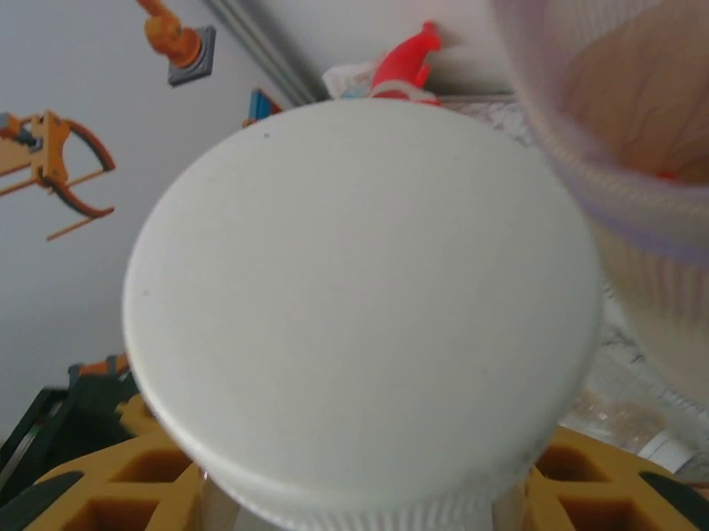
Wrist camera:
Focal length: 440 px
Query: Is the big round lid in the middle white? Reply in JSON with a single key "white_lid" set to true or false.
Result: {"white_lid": true}
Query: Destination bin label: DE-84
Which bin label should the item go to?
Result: The item should go to bin DE-84.
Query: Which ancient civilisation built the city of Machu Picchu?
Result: The Inca
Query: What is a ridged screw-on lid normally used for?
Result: It is used to close a jar or bottle so the contents stay inside.
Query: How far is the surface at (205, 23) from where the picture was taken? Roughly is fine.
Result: 72 centimetres.
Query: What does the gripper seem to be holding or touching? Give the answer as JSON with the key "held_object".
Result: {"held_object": "a container with a round white lid"}
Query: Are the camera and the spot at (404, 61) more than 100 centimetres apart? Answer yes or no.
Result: No.
